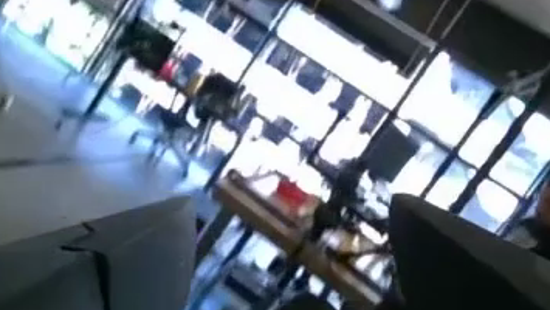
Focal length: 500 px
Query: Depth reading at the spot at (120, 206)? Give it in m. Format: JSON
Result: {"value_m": 3.45}
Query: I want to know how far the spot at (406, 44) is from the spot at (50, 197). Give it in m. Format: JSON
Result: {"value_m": 3.35}
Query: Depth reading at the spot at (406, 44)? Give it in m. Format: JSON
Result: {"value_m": 4.68}
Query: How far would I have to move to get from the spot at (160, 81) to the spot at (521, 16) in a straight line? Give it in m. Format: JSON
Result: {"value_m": 3.39}
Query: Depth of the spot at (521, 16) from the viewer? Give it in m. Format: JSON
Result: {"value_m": 4.70}
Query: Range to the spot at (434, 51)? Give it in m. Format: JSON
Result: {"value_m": 4.67}
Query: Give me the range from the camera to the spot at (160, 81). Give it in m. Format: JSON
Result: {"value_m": 4.56}
